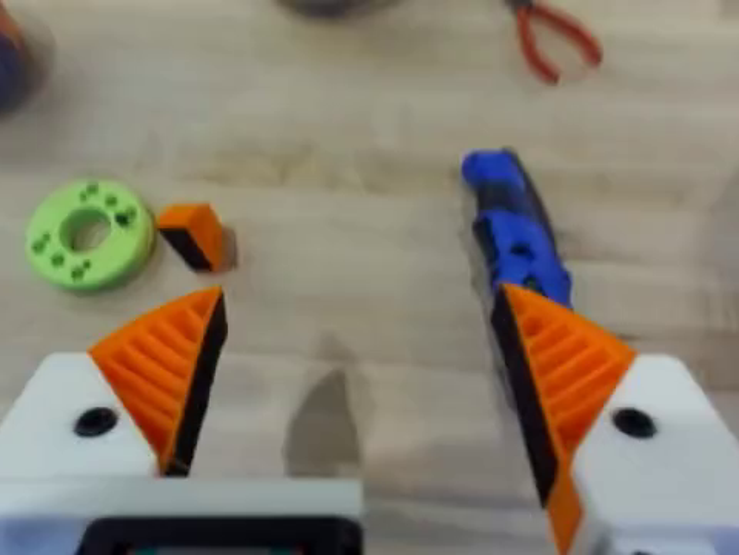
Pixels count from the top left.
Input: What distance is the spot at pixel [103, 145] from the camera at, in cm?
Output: 45.8
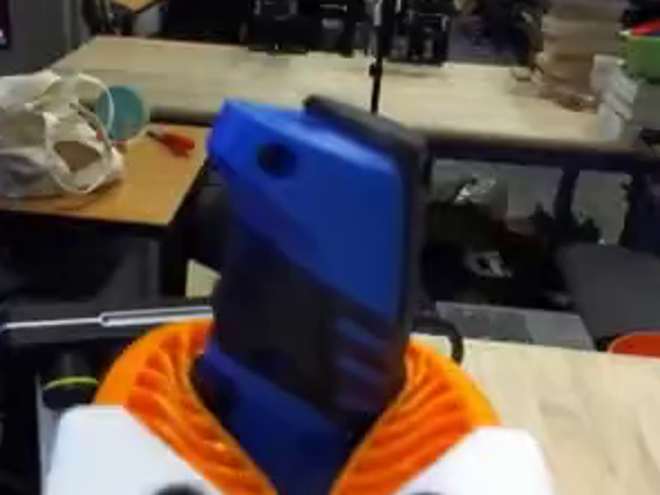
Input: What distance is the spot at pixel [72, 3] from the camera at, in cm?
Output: 278.8
